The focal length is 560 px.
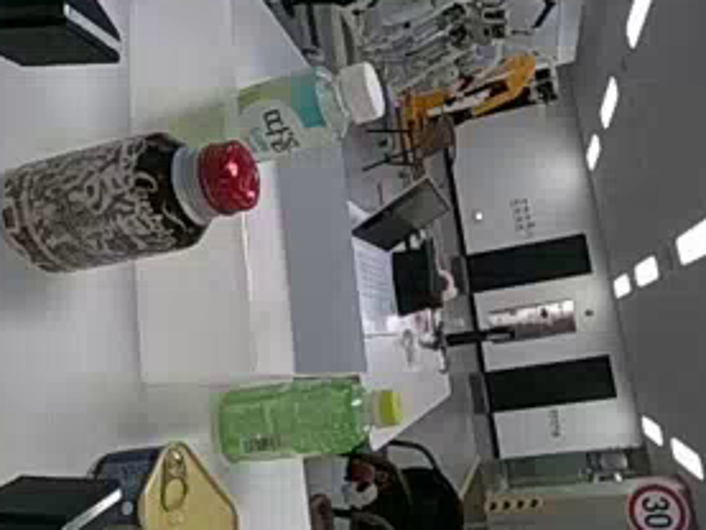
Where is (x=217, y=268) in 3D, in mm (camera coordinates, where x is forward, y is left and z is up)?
(388, 92, -3)

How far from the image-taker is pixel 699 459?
18.158 feet

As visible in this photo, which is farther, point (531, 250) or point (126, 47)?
point (531, 250)

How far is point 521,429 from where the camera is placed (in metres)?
8.523

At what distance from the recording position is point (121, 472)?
1.059 feet

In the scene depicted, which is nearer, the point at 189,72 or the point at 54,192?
the point at 54,192

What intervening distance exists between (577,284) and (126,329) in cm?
853.4

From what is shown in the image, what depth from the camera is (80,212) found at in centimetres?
28.9

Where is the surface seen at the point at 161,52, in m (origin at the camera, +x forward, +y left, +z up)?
(0.434, 0.146, 0.164)

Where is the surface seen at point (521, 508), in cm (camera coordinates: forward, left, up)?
(688.8, -214.9, -310.9)

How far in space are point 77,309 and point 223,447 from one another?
0.597 ft

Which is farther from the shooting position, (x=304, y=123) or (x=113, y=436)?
(x=304, y=123)

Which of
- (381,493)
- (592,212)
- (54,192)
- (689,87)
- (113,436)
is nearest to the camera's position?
(54,192)

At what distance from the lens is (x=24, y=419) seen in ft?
0.975

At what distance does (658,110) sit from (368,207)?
3.111 metres

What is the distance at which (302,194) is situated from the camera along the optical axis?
67.4 centimetres

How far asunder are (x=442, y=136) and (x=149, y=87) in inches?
171.90

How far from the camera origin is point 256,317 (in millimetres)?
580

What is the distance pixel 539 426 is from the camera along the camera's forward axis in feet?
27.651

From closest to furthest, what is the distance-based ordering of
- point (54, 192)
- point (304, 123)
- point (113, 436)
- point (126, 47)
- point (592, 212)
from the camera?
point (54, 192) < point (113, 436) < point (304, 123) < point (126, 47) < point (592, 212)

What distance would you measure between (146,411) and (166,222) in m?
0.169

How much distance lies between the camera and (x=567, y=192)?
26.430ft
